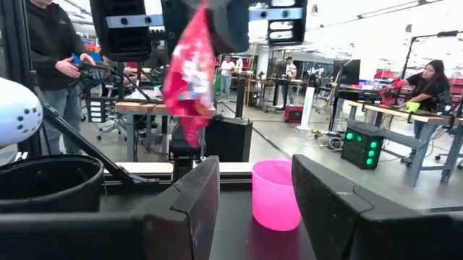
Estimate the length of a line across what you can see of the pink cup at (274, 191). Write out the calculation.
Physical size ≈ 17.0 cm
Endpoints: (273, 160), (277, 230)
Size in pixels = sqrt((277 - 273)^2 + (230 - 160)^2) = 70 px
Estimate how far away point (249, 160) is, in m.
3.163
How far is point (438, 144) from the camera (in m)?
3.627
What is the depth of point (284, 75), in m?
5.667
